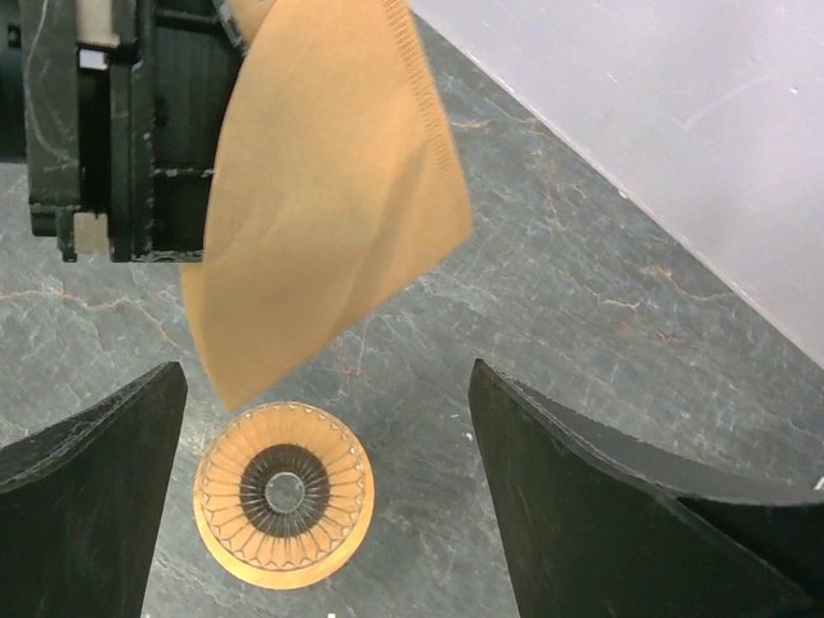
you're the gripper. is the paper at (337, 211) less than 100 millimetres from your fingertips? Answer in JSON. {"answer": true}
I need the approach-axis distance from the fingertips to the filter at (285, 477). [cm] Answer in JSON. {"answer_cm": 7.3}
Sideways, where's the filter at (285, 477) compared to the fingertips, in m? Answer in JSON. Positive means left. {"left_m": 0.031}
